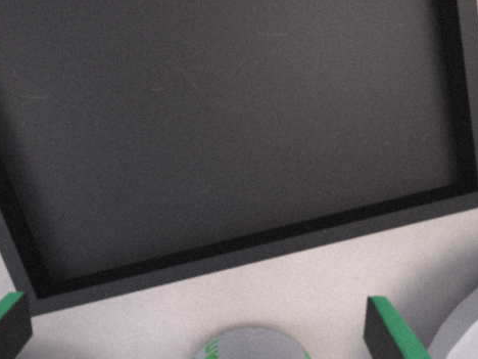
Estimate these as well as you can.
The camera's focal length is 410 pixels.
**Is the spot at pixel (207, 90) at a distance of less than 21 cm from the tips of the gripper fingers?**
yes

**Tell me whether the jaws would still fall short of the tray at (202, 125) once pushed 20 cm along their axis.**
no

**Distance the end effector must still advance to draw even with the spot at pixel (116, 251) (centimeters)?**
Approximately 8.3 cm.

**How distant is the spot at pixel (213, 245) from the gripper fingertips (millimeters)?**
Something like 83 mm.

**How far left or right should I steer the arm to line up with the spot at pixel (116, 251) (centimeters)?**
Roughly 4.6 cm to the left for the spot at pixel (116, 251).

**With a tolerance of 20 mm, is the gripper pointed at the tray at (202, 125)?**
no

